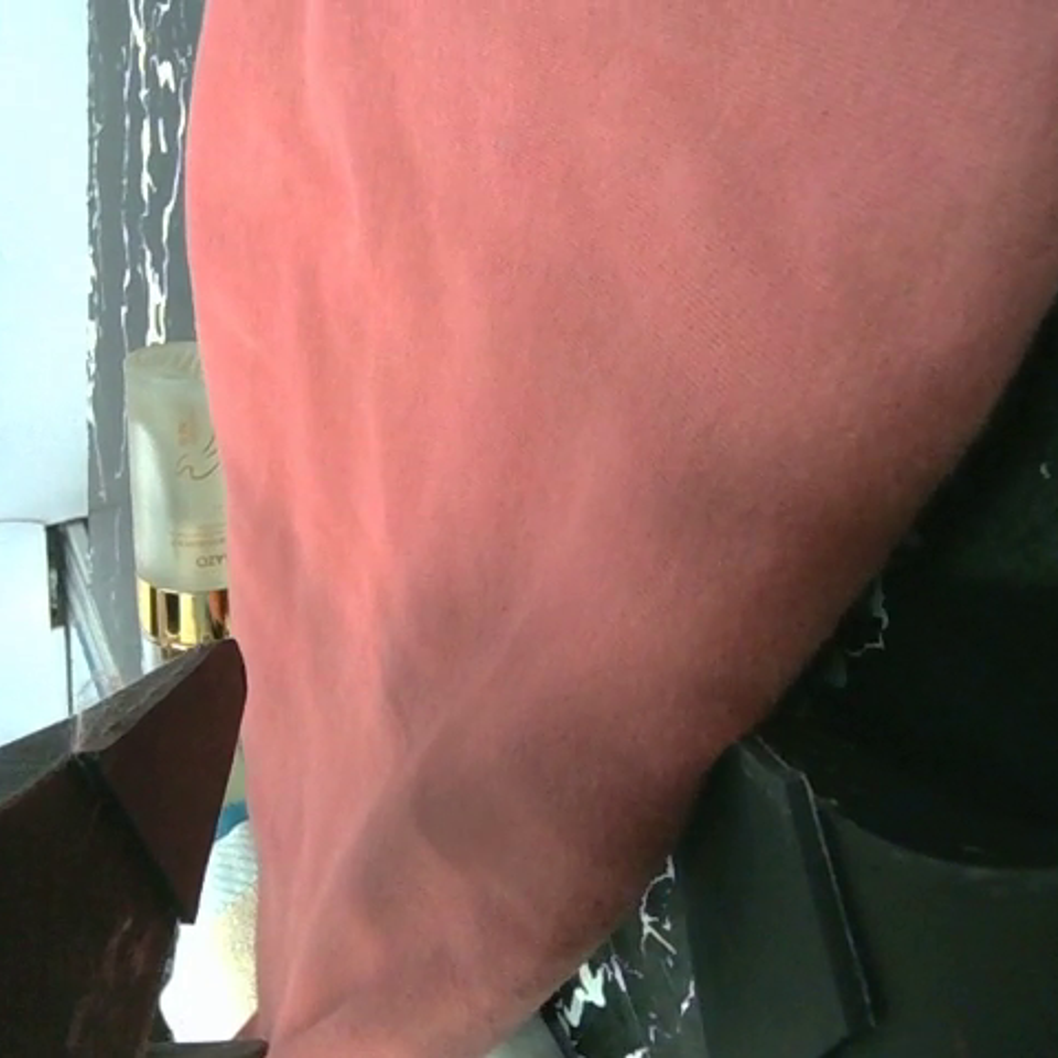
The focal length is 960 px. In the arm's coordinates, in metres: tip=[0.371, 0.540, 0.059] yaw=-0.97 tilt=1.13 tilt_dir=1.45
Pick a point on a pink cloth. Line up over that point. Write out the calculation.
Pink cloth: at (638, 254)
Where the gripper would land: (484, 642)
Error right in the picture ≈ 0.030 m
Error up in the picture ≈ 0.058 m
Picture right, in the arm's axes = (cos(yaw), sin(yaw)) = (cos(-0.97), sin(-0.97)) = (0.565, -0.825)
Picture up, in the arm's axes = (-sin(yaw), cos(yaw)) = (0.825, 0.565)
Move = error right · picture right + error up · picture up = 0.030 · (0.565, -0.825) + 0.058 · (0.825, 0.565) = (0.065, 0.008) m
Target = tip + move = (0.371, 0.540) + (0.065, 0.008) = (0.436, 0.548) m
Length of the move = √(0.065² + 0.008²) = 0.065 m
Lined up to begin with (within 0.02 m)? 0.065 ≥ 0.02, so no
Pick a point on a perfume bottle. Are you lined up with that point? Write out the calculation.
Perfume bottle: at (177, 479)
Where the gripper would land: (484, 642)
Error right in the picture ≈ -0.156 m
Error up in the picture ≈ 0.004 m
Picture right, in the arm's axes = (cos(yaw), sin(yaw)) = (cos(-0.97), sin(-0.97)) = (0.565, -0.825)
Picture up, in the arm's axes = (-sin(yaw), cos(yaw)) = (0.825, 0.565)
Move = error right · picture right + error up · picture up = -0.156 · (0.565, -0.825) + 0.004 · (0.825, 0.565) = (-0.085, 0.131) m
Target = tip + move = (0.371, 0.540) + (-0.085, 0.131) = (0.286, 0.671) m
Length of the move = √((-0.085)² + 0.131²) = 0.156 m
Lined up (within 0.02 m)? 0.156 ≥ 0.02, so no
